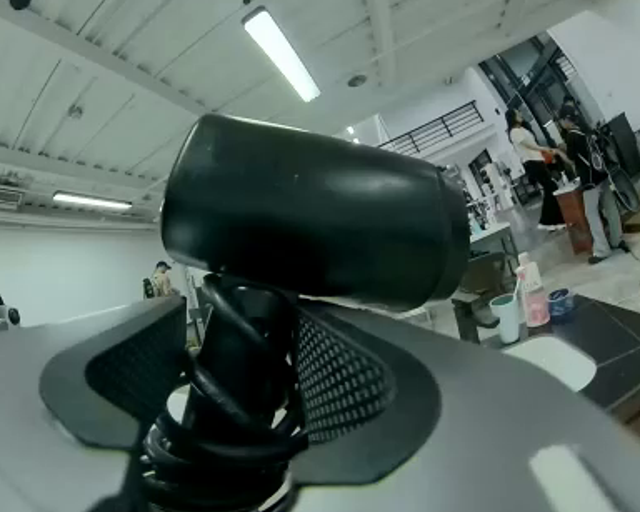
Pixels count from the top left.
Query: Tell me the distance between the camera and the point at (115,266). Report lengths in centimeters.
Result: 398 centimeters
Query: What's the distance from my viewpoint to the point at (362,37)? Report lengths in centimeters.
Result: 194 centimeters
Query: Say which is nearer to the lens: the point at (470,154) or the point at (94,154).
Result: the point at (94,154)
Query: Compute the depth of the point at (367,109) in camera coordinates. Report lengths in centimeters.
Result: 317 centimeters
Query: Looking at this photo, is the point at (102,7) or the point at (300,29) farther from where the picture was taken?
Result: the point at (300,29)
